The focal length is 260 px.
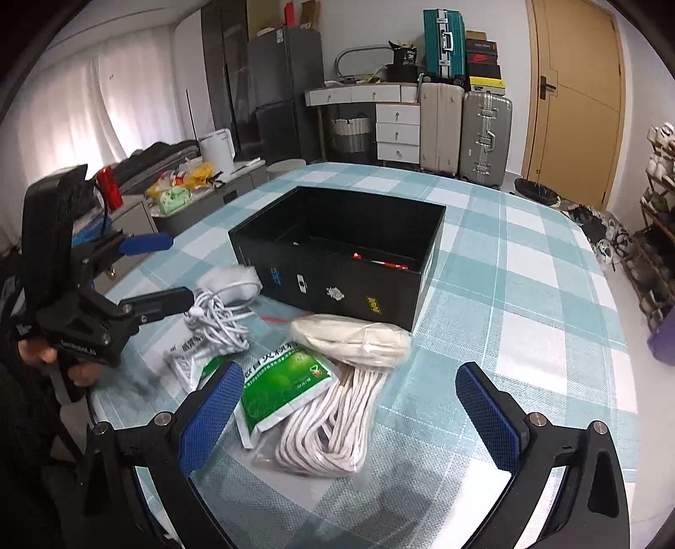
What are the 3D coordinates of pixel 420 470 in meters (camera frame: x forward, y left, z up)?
(0.133, -0.045, -0.114)

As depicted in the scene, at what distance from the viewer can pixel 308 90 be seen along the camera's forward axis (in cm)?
168.8

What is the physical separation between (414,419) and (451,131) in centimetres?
190.7

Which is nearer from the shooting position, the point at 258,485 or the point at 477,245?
the point at 258,485

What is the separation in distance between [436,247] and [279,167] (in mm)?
1701

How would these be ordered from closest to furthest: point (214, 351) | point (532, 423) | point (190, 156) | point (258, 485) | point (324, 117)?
1. point (532, 423)
2. point (258, 485)
3. point (214, 351)
4. point (190, 156)
5. point (324, 117)

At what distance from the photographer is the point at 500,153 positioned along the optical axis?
1377 mm

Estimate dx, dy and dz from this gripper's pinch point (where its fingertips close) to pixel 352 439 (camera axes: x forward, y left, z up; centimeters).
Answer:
(0.2, 0.0, -4.7)

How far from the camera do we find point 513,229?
1.144 feet

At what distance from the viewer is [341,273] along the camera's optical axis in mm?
188

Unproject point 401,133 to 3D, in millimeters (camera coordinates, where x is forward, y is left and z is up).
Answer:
(1660, -387, 1197)

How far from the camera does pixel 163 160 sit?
1.351 metres

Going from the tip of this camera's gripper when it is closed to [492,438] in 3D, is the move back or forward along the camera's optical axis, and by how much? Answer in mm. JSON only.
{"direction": "back", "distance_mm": 60}

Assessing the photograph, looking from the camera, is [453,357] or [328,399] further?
[453,357]

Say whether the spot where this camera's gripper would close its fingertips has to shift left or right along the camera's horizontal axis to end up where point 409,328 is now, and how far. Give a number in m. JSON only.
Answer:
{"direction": "right", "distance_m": 0.044}

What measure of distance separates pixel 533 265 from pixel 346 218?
25.0 cm

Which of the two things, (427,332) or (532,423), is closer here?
(532,423)

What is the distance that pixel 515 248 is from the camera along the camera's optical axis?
308mm

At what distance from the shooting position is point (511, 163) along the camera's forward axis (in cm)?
175.1

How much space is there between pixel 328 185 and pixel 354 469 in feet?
1.618

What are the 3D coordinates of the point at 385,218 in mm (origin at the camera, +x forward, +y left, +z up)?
(270, -39, 80)

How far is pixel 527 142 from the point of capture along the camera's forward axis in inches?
60.67

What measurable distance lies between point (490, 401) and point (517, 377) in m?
0.134

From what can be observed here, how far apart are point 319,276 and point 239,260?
0.314ft

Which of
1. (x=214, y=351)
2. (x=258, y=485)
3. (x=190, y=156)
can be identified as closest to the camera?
(x=258, y=485)

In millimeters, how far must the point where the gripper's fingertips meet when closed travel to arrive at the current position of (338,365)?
39

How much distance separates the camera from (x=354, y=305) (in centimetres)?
20.4
